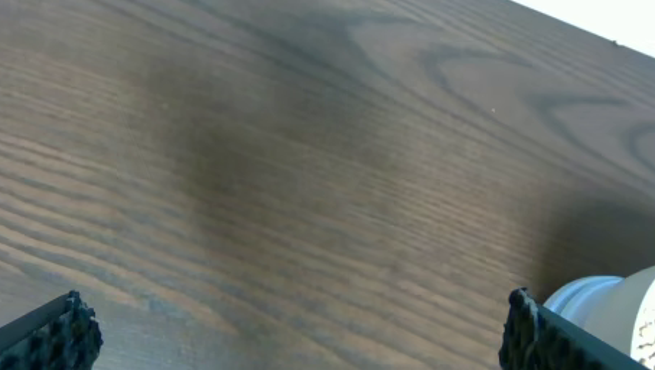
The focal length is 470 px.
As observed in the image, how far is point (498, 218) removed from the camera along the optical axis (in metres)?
0.375

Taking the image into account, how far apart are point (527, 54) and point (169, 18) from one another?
31.5 centimetres

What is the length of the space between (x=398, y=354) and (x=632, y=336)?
0.447 feet

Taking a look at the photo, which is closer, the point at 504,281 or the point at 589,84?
the point at 504,281

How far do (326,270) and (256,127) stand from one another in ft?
0.375

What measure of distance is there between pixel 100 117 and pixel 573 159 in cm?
38.2

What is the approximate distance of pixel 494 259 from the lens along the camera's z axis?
1.194ft

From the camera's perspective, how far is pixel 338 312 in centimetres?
32.1

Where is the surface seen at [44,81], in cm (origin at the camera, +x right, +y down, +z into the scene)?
(-19.6, -7.1, 30.9)

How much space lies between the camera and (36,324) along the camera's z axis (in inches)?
3.04

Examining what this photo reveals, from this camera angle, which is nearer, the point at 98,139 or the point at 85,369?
the point at 85,369

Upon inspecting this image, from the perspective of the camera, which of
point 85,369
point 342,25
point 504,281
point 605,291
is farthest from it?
point 342,25

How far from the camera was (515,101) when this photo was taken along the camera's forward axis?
16.23 inches

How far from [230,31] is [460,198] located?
0.222 m

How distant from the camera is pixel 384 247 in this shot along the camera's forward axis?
343mm

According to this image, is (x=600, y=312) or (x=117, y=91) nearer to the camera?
(x=600, y=312)

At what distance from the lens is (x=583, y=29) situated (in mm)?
460

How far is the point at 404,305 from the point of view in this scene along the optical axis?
1.098 feet

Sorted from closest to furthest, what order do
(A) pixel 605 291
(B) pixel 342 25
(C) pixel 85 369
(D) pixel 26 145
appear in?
(C) pixel 85 369
(D) pixel 26 145
(A) pixel 605 291
(B) pixel 342 25

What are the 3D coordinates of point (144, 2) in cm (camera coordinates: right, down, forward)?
(-14.0, -14.0, 34.5)

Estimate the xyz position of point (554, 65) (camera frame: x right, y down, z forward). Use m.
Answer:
(0.209, -0.110, 0.436)

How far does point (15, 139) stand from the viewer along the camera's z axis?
29.5cm
